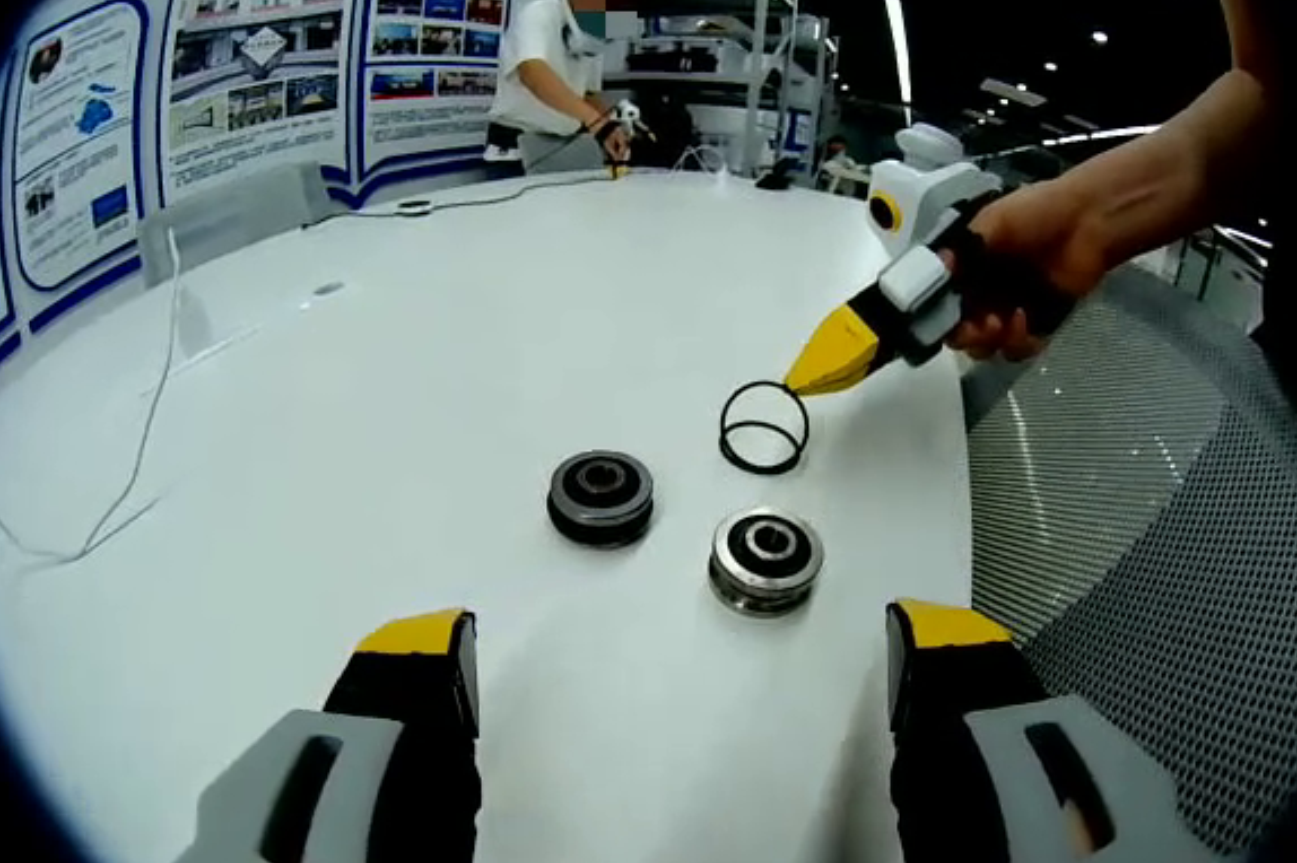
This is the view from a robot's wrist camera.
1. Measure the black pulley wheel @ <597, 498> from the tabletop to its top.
2.2 cm.
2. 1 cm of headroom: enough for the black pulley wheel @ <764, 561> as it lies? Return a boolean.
False
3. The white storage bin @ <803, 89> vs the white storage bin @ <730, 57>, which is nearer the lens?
The white storage bin @ <730, 57>.
